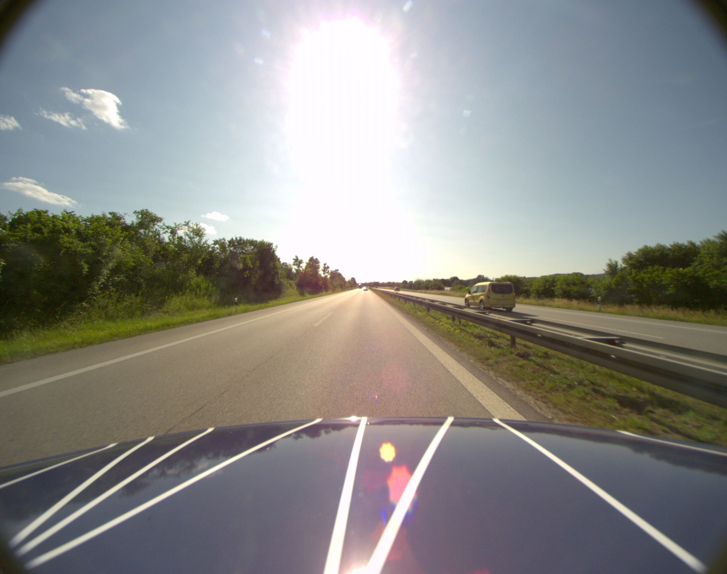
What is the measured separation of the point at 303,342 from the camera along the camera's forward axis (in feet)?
26.0

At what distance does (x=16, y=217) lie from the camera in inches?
409

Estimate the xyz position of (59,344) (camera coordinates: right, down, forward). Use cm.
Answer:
(-1063, 190, 889)

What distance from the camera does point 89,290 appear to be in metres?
11.3

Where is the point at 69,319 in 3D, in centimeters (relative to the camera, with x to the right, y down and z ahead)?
(-1221, 122, 1056)

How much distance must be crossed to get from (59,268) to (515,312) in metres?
19.7

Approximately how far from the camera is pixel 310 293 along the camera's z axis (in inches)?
2060

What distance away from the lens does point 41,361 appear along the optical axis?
6684mm

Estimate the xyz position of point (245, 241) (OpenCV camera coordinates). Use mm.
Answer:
(-13350, -5408, 28557)

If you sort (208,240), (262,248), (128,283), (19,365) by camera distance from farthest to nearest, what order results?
(262,248) > (208,240) > (128,283) > (19,365)

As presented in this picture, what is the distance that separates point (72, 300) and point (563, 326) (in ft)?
67.4

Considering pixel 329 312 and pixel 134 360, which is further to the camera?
pixel 329 312

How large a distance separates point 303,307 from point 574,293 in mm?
31540

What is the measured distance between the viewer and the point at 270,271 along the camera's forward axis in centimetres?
3110

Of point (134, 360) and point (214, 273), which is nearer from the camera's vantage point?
point (134, 360)

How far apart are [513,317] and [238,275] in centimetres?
2361

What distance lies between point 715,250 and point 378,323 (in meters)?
94.1

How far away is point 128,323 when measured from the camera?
12390 millimetres

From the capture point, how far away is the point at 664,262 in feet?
243

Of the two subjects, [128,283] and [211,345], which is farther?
[128,283]

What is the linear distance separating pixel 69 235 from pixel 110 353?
7.44 m

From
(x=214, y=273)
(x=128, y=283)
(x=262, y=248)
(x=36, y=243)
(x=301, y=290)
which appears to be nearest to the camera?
(x=36, y=243)

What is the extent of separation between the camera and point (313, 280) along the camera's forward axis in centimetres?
5729
